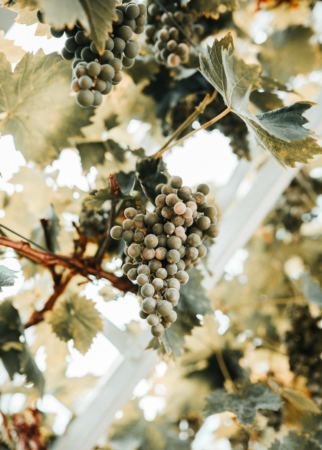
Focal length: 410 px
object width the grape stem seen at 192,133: 0.3 cm.
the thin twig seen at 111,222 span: 9.2 cm.
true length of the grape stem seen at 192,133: 9.0 cm.
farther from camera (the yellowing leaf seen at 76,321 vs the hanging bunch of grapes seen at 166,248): The yellowing leaf.
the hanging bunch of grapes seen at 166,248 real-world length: 13.8 cm.
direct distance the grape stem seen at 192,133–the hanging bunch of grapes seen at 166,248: 12.0 cm.
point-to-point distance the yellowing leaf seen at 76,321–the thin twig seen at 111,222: 15.8 cm.
